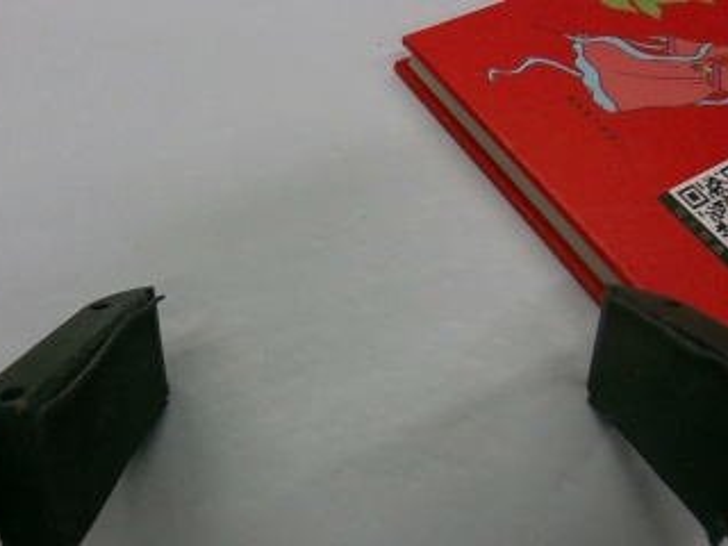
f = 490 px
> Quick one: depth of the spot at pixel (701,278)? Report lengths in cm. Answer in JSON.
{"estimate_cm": 10.0}
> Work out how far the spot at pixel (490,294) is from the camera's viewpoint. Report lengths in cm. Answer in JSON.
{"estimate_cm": 11.0}
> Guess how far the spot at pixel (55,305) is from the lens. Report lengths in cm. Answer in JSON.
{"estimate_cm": 10.2}
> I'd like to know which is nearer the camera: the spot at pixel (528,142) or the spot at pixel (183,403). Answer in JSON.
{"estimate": "spot at pixel (183,403)"}
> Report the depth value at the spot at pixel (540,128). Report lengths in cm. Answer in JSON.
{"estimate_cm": 11.7}
